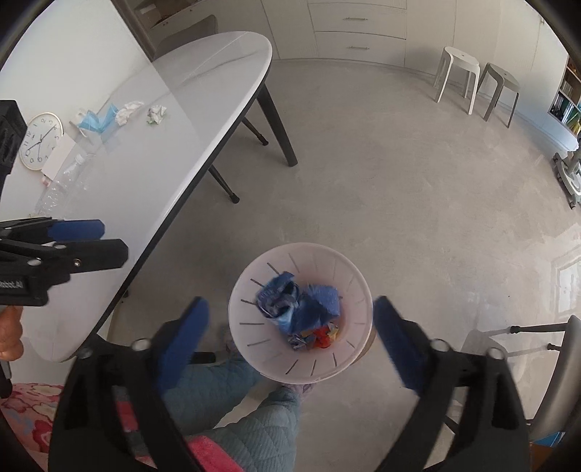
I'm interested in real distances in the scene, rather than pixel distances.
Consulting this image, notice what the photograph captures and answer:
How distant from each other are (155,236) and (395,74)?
80.73 inches

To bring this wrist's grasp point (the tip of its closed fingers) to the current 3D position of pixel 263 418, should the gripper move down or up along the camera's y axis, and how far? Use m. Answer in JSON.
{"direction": "down", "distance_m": 0.353}

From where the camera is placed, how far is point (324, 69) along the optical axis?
1492 millimetres

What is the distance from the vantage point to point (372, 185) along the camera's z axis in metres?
1.006

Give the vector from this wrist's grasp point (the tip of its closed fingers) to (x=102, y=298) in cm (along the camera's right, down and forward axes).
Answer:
(-23.1, 3.6, 7.0)

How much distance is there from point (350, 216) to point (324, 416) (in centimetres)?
87.3

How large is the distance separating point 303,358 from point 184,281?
2.635 feet

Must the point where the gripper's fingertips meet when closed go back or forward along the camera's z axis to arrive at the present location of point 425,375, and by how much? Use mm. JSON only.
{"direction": "back", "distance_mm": 71}

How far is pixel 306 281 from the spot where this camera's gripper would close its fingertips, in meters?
0.425

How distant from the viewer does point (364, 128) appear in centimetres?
115.2

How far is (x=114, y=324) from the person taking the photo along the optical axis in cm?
102.6

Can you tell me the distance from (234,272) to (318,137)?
2.851ft

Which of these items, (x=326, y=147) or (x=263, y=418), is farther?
(x=326, y=147)

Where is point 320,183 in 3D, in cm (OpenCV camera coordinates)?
(15.0, -27.8, 107.0)

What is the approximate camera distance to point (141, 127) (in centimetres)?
33.1

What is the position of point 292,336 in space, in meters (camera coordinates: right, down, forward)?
(0.007, 0.245, 0.537)

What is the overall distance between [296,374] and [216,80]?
1.834 ft

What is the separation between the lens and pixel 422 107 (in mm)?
1147

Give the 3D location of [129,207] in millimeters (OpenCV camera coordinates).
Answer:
(-212, -43, 241)

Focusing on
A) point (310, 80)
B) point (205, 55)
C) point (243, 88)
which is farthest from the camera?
point (310, 80)

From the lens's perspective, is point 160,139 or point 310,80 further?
point 310,80

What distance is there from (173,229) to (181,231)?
0.211 feet

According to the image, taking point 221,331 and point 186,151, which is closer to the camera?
point 186,151

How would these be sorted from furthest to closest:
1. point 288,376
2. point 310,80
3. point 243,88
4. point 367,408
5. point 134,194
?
point 310,80, point 367,408, point 288,376, point 243,88, point 134,194

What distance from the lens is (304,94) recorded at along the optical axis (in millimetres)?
1380

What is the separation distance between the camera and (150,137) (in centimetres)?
29.9

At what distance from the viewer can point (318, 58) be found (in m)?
1.561
